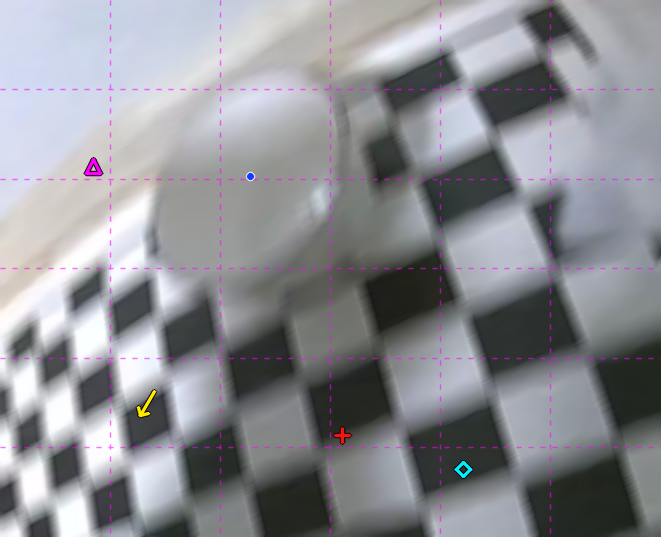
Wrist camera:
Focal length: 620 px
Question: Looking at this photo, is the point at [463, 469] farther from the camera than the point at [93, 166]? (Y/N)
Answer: N

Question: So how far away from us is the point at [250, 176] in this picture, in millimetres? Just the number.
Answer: 285

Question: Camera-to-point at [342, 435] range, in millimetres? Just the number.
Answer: 279

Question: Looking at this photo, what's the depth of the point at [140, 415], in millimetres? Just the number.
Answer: 350

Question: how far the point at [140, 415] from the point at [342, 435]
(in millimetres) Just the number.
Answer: 139

